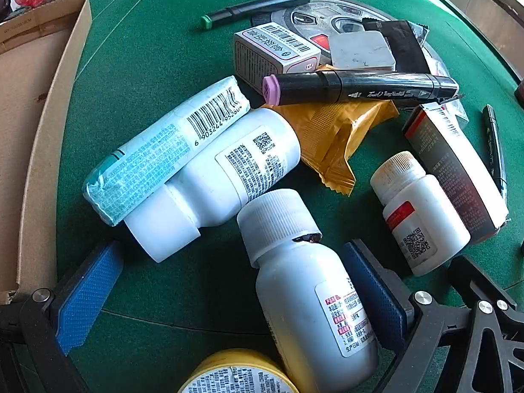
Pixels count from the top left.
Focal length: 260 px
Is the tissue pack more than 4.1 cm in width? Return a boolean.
False
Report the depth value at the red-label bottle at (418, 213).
9.4 cm.
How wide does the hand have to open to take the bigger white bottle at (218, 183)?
2.8 cm.
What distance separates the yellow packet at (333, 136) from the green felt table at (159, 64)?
14.8 cm.
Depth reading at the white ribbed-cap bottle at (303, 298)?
7.6 cm.
